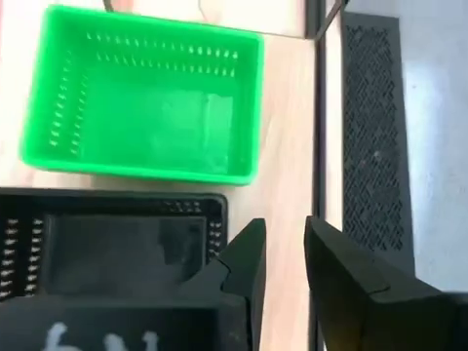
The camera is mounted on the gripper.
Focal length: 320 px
object width the green basket (mm):
152
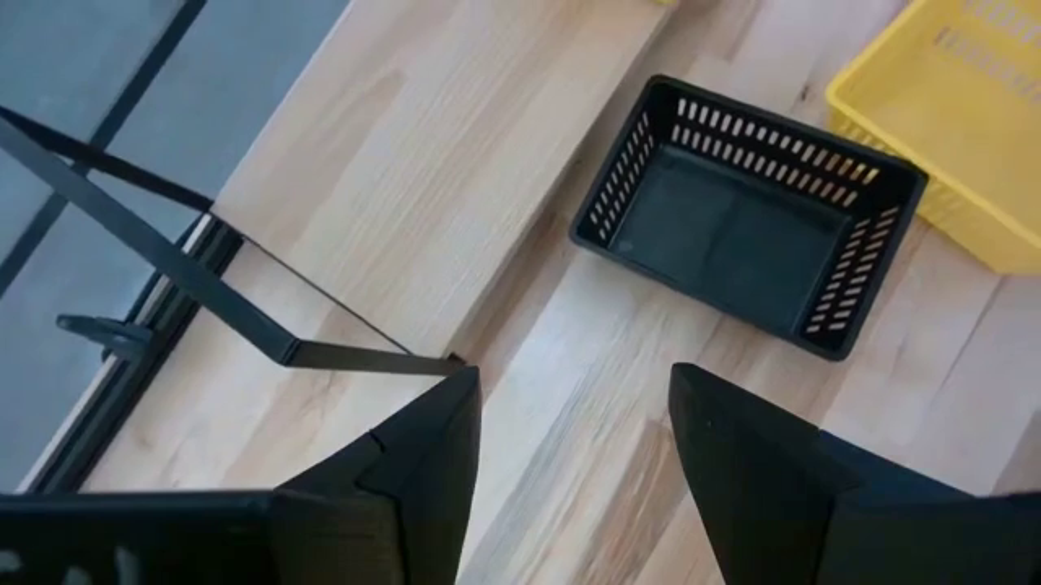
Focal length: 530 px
object width the black basket at [742, 205] (mm):
153
